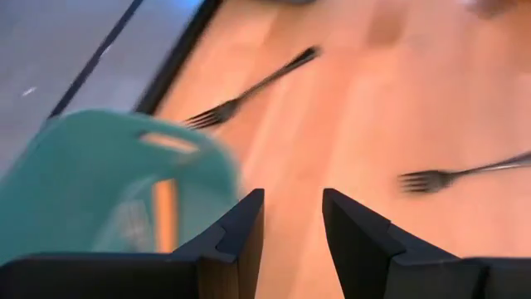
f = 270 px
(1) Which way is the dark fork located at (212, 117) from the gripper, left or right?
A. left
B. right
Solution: A. left
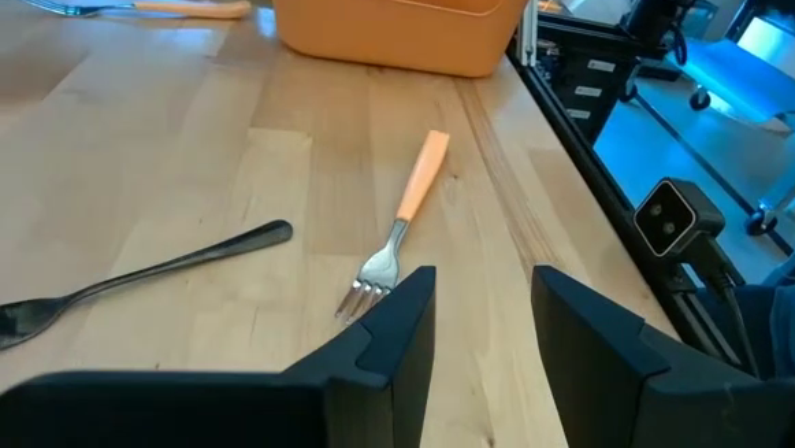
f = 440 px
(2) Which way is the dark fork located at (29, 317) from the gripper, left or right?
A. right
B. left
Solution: B. left
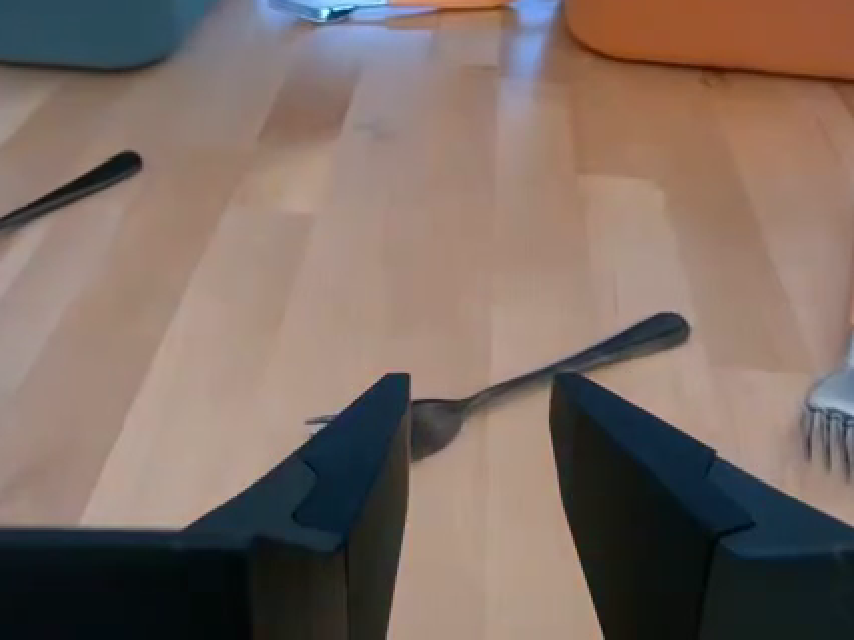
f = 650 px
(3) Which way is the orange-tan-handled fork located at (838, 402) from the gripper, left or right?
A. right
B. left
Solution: A. right
